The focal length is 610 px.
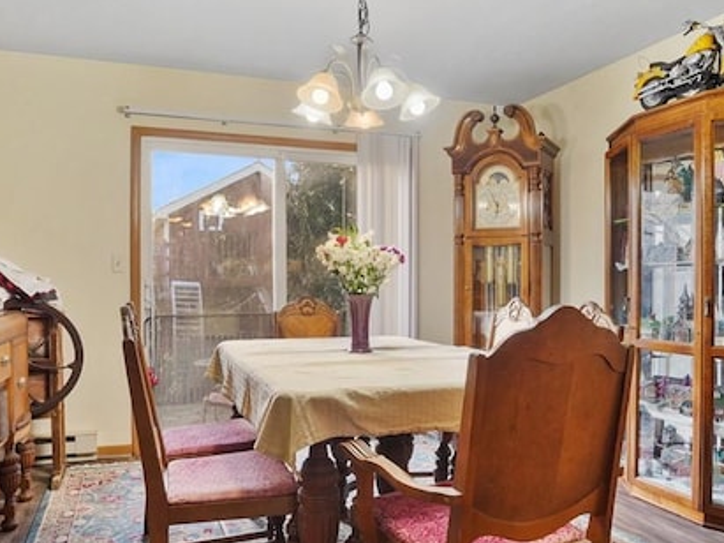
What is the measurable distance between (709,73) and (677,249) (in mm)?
813

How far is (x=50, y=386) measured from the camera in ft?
10.1

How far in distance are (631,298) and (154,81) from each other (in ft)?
9.87

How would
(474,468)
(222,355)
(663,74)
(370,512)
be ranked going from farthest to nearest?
(663,74) > (222,355) > (370,512) > (474,468)

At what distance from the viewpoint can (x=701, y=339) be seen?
8.86ft

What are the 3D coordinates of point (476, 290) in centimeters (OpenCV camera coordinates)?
(75, 12, 399)

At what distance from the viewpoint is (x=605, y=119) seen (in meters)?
3.68

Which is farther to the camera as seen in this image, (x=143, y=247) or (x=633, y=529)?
(x=143, y=247)

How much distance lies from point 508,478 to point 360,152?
3064mm

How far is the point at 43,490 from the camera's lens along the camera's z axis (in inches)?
121

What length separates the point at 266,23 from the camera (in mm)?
3051

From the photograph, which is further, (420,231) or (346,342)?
(420,231)

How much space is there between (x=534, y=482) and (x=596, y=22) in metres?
2.51

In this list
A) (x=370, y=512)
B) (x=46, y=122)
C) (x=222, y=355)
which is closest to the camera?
(x=370, y=512)

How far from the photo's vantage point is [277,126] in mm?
3959

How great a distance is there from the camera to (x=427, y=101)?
2.27m

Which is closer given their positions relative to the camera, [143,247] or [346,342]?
[346,342]

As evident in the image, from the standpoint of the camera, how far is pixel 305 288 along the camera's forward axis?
163 inches

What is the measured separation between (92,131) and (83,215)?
504mm

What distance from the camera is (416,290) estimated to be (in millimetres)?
4205

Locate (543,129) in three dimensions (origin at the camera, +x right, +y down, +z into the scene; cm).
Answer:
(126, -98, 422)

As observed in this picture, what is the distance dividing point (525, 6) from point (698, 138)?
0.99 meters

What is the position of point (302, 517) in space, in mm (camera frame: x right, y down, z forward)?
(-163, 668, 1661)
